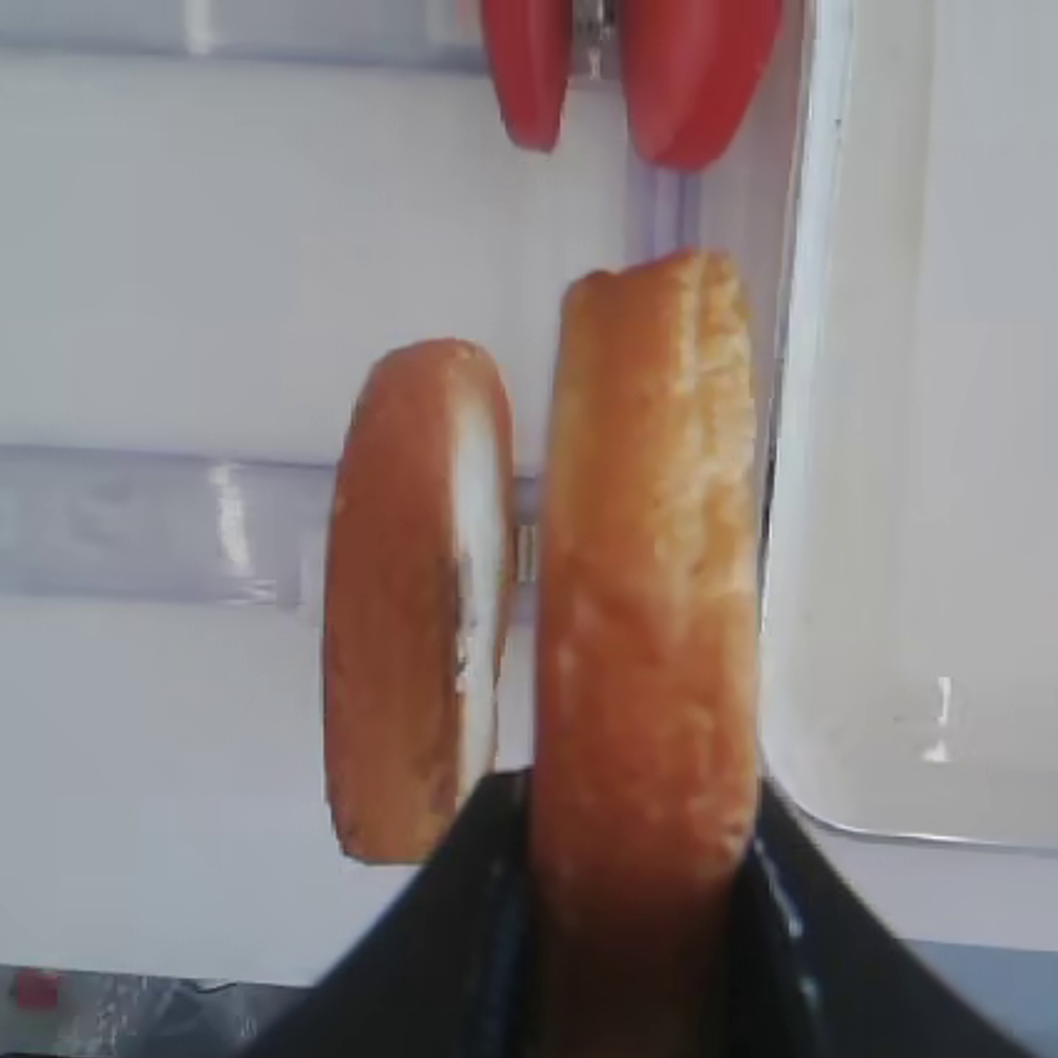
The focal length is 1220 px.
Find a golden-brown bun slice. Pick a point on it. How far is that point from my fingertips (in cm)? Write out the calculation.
Where the fingertips would meet: at (628, 823), depth ~ 12.1 cm
Golden-brown bun slice: at (646, 785), depth ~ 9.3 cm
Forward = object depth - fingertip depth = 9.3 - 12.1 = -2.8 cm
Right of the fingertips ~ 0.1 cm
Down from the fingertips ~ -0.9 cm
Distance = sqrt(forward**2 + right**2 + down**2) = sqrt((-2.8)**2 + 0.1**2 + (-0.9)**2) = 2.9 cm
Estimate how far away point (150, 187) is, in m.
0.26
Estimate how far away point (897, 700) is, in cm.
27.9
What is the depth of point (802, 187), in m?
0.23
